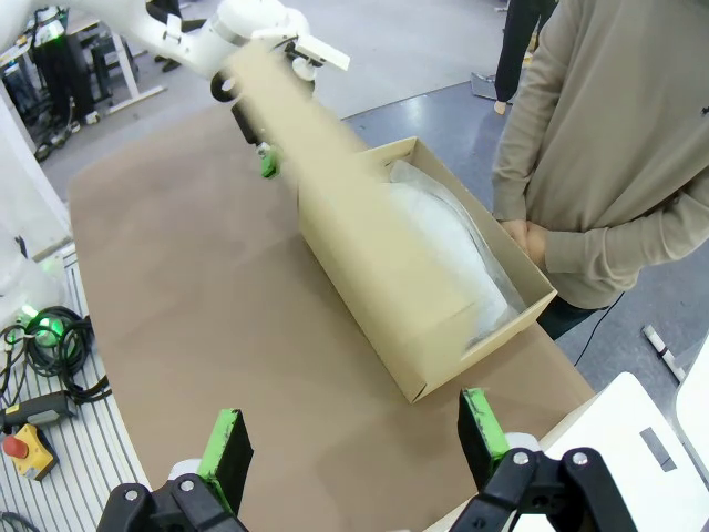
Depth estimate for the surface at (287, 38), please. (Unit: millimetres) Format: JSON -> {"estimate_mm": 488}
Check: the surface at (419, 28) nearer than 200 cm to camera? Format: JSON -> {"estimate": false}
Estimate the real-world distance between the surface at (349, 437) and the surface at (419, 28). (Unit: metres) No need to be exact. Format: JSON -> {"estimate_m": 3.73}
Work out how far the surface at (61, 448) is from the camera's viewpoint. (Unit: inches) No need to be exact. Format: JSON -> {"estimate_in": 22}
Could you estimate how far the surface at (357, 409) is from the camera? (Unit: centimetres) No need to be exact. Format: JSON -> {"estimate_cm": 50}
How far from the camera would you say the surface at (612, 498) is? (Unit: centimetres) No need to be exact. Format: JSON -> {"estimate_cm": 7}
